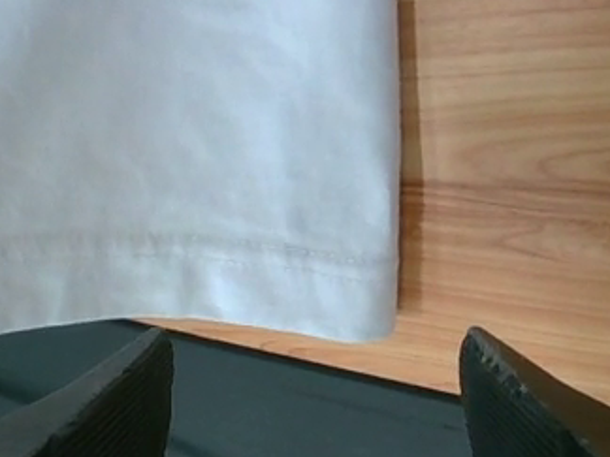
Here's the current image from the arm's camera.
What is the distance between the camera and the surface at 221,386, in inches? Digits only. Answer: 11.0
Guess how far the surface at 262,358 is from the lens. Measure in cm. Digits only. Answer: 26.1
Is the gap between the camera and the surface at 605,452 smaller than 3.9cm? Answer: no
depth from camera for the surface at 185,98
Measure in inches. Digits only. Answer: 8.8
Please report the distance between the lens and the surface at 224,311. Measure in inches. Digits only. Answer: 9.1
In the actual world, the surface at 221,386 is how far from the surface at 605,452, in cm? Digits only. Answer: 21.0
